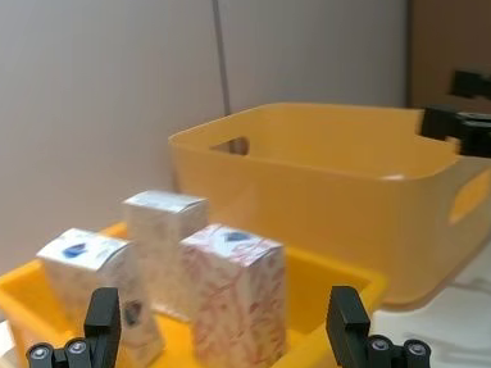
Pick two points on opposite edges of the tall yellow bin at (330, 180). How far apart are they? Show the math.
Physical span ≈ 31.1 cm
Edge pixels: (220, 119), (481, 243)
Span in pixels = √((481 - 220)² + (243 - 119)²) = 289 px
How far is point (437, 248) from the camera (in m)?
0.411
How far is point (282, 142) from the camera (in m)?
0.659
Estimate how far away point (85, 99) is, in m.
0.482
